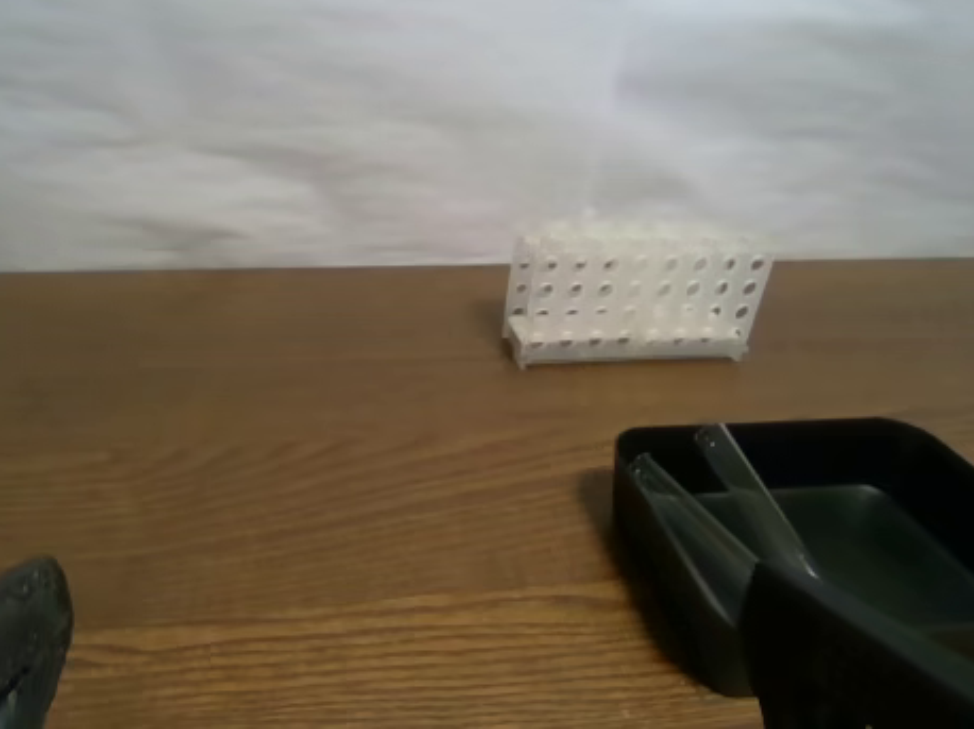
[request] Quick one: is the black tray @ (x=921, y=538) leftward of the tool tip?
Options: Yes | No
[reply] No
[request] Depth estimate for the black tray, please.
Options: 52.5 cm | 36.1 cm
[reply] 36.1 cm
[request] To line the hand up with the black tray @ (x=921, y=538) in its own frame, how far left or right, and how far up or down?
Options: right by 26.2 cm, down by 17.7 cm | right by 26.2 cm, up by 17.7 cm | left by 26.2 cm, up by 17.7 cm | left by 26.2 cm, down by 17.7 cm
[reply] right by 26.2 cm, down by 17.7 cm
